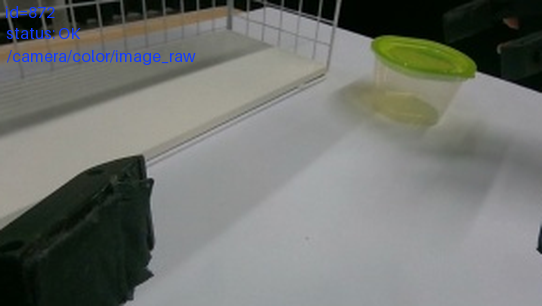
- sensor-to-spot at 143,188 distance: 92 mm
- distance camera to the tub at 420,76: 357 mm
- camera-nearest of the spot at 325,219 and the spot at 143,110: the spot at 325,219
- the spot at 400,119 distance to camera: 400 mm
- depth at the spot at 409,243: 254 mm
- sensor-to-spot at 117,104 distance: 342 mm
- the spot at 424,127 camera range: 395 mm
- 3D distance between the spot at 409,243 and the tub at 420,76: 171 mm
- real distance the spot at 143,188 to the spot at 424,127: 356 mm
